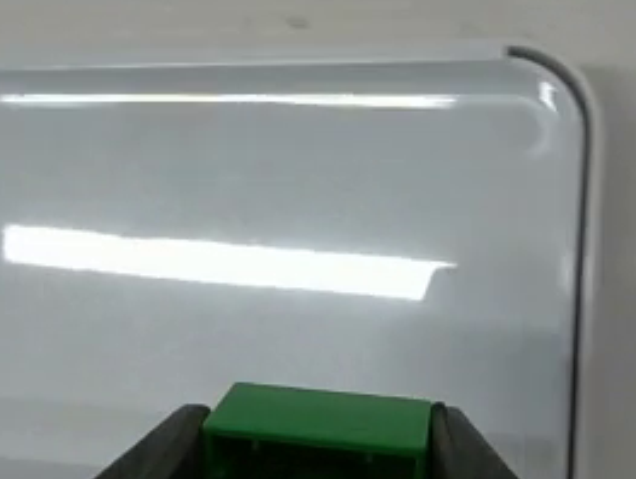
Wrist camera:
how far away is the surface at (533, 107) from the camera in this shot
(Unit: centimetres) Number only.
22.9
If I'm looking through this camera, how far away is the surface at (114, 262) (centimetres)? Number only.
25.3
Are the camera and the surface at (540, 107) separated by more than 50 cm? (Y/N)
N
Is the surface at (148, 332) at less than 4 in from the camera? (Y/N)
N
